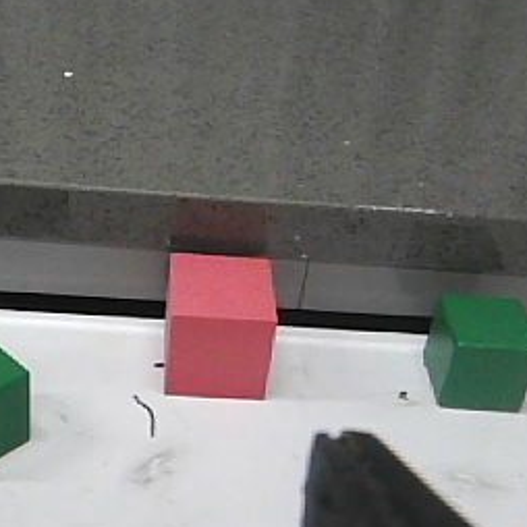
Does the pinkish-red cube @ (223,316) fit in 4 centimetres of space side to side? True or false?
false
